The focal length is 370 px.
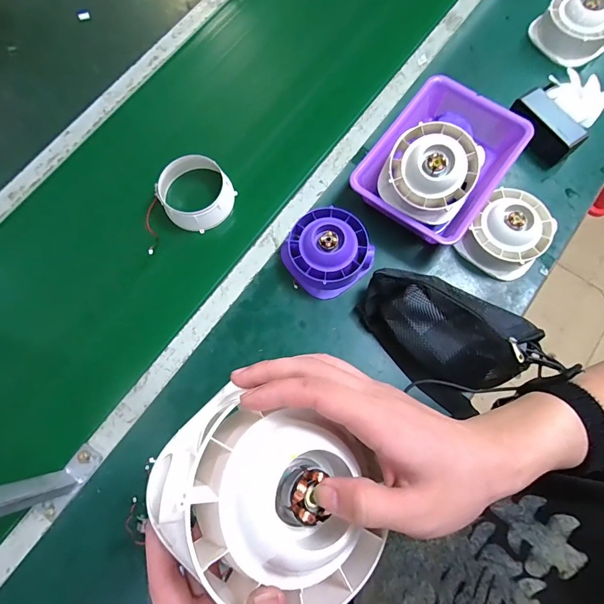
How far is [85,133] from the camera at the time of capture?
709 millimetres

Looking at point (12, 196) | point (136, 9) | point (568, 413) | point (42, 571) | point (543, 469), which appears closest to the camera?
point (543, 469)

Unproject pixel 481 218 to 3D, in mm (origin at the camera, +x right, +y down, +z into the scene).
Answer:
(288, -135, 597)

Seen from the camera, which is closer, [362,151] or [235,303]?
[235,303]

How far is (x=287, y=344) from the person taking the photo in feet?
1.971

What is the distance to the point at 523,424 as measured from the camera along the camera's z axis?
22.3 centimetres

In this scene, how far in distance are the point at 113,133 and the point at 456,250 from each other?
0.682 meters

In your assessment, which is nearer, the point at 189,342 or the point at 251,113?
the point at 189,342

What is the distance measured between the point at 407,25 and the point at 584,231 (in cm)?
108.2

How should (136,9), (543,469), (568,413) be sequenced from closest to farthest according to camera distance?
(543,469), (568,413), (136,9)

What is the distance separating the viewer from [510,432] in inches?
8.68

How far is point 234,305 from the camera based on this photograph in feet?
2.038

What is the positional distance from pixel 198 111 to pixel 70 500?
2.373ft

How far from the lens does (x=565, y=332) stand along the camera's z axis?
4.305 ft

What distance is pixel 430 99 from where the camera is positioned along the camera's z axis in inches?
26.21

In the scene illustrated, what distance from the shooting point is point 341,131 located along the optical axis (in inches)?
27.93

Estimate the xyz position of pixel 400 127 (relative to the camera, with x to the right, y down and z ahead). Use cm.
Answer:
(17.1, -30.2, 64.0)

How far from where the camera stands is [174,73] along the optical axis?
0.747 m

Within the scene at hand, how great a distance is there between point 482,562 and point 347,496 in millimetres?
124

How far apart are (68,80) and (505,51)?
2.831 ft

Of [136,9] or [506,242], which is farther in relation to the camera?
[136,9]

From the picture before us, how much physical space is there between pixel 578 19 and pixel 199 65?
734mm

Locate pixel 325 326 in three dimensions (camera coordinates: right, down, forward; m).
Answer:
(0.039, 0.040, 0.612)
